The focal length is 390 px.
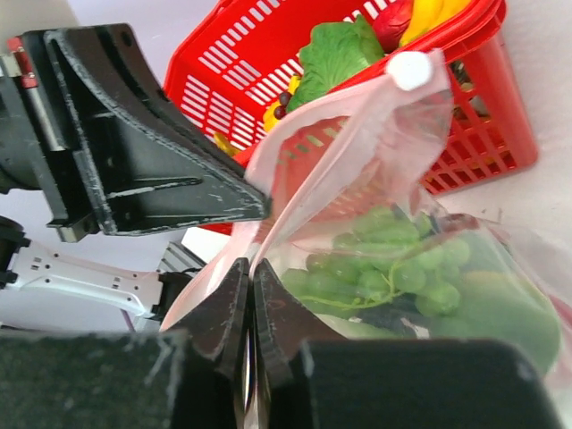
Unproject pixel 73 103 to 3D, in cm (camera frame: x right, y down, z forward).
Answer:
(-9.6, -5.0, 16.4)

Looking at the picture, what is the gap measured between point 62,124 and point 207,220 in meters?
0.080

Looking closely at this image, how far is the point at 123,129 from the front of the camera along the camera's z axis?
180mm

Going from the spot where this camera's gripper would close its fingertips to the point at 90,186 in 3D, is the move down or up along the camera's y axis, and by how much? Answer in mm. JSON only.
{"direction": "up", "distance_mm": 30}

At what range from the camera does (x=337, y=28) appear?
0.438 meters

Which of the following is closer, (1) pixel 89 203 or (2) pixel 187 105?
(1) pixel 89 203

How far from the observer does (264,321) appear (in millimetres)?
85

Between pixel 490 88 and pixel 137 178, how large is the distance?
263 mm

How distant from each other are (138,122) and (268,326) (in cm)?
12.8

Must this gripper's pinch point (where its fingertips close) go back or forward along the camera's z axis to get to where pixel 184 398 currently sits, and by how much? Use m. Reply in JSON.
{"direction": "back", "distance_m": 0.115}

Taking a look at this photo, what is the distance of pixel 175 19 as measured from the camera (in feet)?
2.617

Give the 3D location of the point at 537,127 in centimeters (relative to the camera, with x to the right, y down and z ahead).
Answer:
(26.4, -9.2, 43.1)

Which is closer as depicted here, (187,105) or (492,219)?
(492,219)

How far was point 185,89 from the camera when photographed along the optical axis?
617mm

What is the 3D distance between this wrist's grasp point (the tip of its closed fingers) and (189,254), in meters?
0.726

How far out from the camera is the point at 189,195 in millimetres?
192

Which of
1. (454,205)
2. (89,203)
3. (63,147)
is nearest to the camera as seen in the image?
(63,147)

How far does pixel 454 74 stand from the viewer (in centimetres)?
29.0

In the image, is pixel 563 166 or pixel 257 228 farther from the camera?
pixel 563 166

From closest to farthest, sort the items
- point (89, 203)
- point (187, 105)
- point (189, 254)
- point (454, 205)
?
point (89, 203), point (454, 205), point (187, 105), point (189, 254)

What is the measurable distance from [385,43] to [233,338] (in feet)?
1.679

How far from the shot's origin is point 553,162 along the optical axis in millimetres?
408

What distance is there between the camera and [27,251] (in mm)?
471

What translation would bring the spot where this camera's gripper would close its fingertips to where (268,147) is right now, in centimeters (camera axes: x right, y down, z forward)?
(0.7, -4.9, 3.9)

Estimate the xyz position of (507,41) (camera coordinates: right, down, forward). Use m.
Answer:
(0.267, -0.210, 0.491)

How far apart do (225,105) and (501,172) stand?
440 mm

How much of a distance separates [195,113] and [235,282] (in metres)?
0.563
